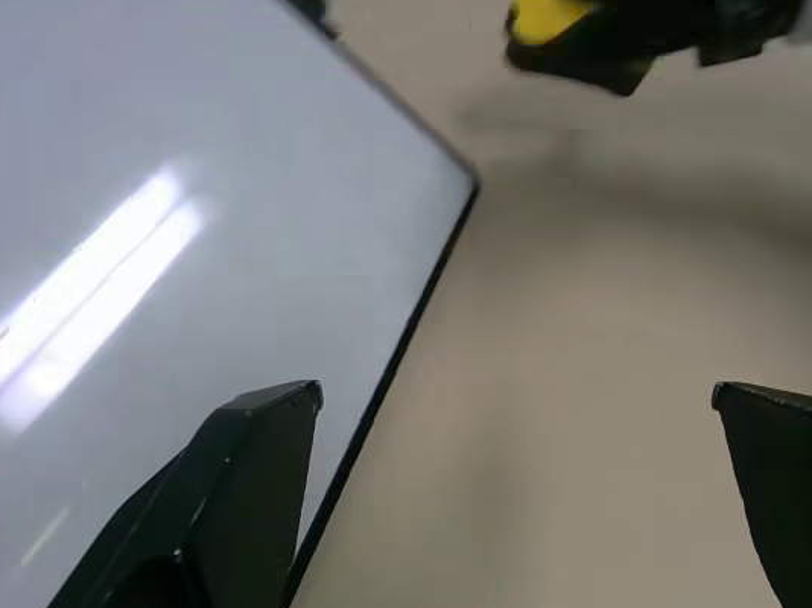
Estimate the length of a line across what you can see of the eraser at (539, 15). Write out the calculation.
Real span ≈ 3.2 cm
Opposite edges: (511, 15), (587, 15)
Span in pixels = 587 − 511 = 76 px
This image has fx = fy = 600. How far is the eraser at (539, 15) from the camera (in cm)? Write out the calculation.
Distance = focal length × real span ÷ span in pixels = 600 × 3.2 ÷ 76 = 25.3 cm
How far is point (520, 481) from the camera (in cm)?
20.9
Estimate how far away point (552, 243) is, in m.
0.280
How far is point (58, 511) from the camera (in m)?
0.143
